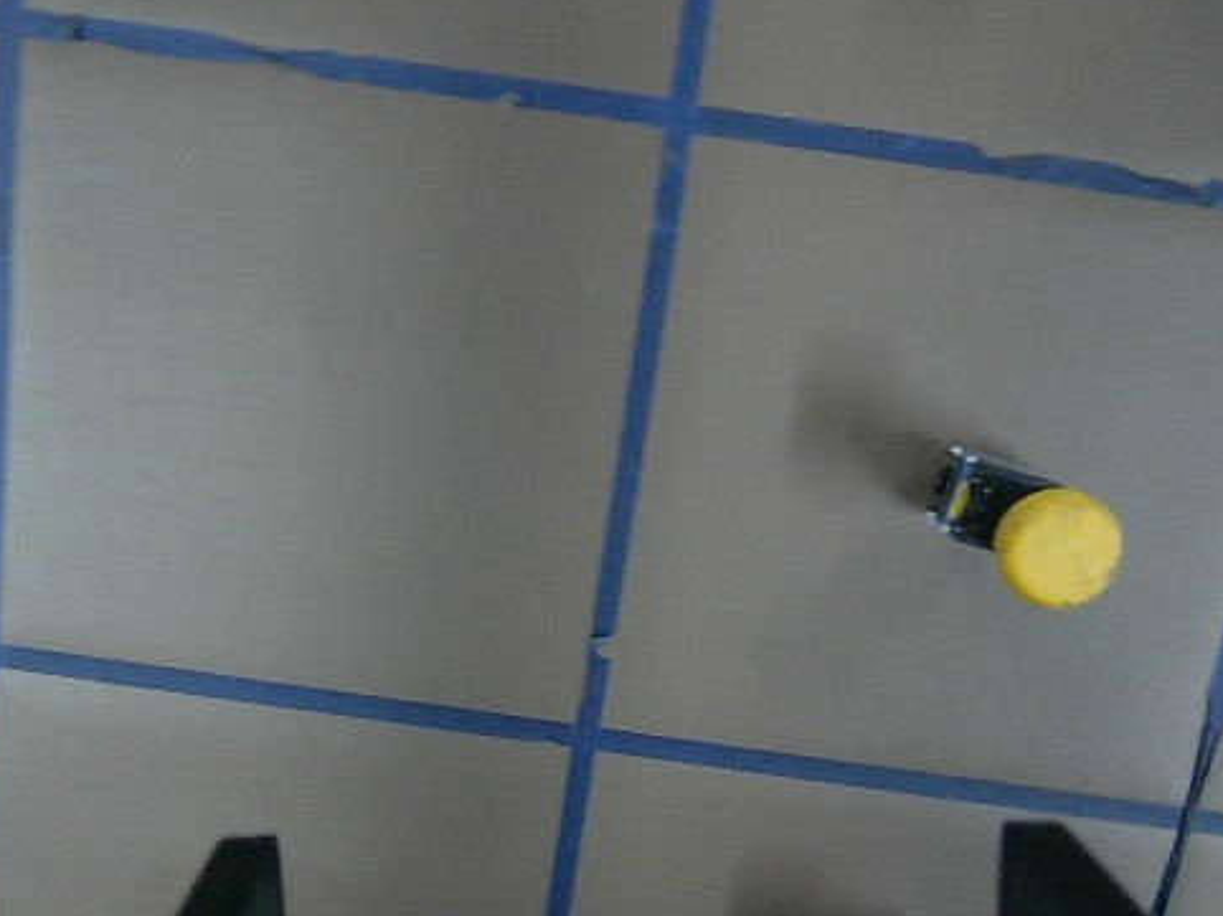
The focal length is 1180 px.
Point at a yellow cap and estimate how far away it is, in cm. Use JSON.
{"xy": [1056, 544], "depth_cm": 36.9}
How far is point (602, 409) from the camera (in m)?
0.438
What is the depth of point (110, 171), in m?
0.424
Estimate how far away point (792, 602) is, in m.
0.452
